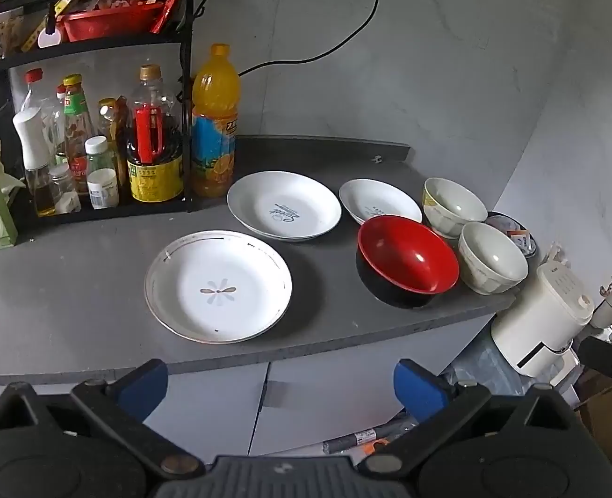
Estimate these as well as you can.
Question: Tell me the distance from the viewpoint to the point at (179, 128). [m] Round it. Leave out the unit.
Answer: 0.53

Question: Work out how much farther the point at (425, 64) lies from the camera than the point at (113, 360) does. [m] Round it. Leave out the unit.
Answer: 0.38

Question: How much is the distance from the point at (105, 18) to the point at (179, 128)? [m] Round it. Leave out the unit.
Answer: 0.23

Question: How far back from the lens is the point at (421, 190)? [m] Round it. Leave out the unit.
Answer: 0.83

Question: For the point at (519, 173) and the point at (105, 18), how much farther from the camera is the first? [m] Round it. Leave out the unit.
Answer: 0.75

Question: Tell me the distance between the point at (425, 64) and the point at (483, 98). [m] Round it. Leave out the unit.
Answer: 0.25

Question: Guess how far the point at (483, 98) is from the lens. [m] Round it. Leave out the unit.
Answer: 0.87

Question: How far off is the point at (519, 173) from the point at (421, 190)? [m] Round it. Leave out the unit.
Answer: 0.61

